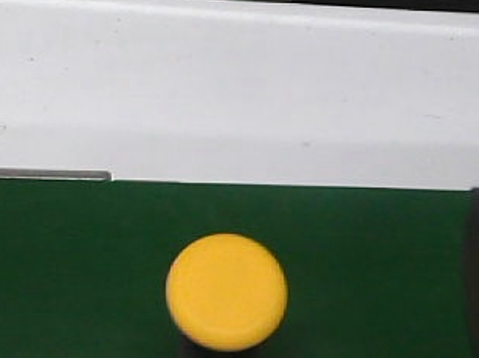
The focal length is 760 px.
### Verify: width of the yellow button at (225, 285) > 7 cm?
no

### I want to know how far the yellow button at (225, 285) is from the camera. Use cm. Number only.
25.6

